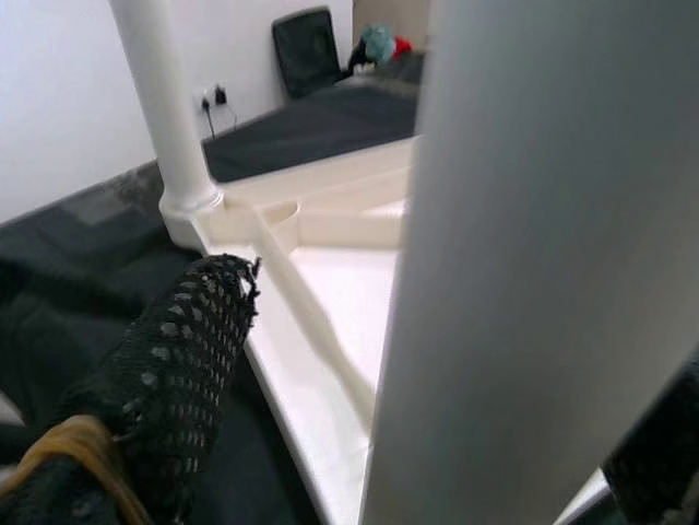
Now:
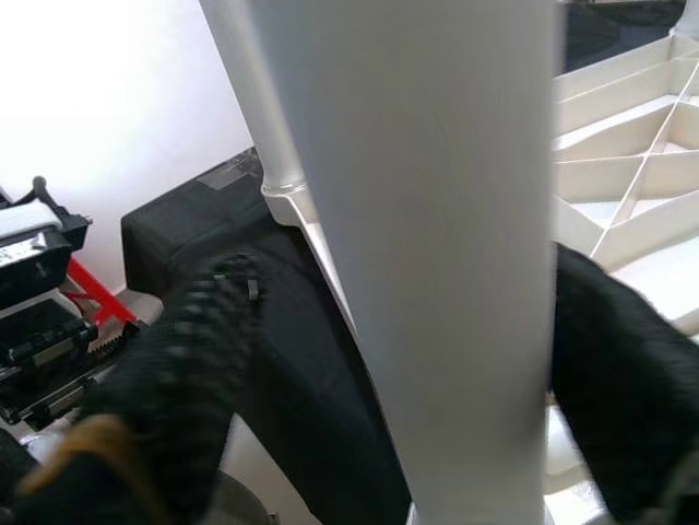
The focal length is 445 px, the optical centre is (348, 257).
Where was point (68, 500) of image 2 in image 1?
on the gripper
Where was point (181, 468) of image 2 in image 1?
on the gripper
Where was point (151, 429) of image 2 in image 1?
on the gripper
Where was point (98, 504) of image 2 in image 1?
on the gripper
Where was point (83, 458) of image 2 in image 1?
on the gripper
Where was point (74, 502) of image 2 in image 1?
on the gripper
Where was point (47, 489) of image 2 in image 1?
on the gripper
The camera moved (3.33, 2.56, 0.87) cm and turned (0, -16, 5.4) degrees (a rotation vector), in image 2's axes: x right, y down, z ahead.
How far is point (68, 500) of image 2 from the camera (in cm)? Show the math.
Same point in image 1: it moves with the camera, so can't triangulate
Estimated depth ≈ 5.6 cm
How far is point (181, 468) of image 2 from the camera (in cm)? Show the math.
Same point in image 1: it moves with the camera, so can't triangulate
Estimated depth ≈ 6.2 cm
